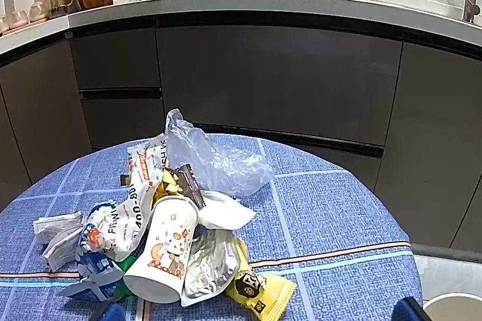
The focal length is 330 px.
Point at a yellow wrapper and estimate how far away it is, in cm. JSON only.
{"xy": [266, 295], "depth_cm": 25.8}
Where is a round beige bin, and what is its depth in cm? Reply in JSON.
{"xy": [472, 316], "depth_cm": 40.1}
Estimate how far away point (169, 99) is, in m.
0.95
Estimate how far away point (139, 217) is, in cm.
28.0
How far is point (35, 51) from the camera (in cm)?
75.3
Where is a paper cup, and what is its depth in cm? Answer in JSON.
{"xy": [156, 278], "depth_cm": 25.4}
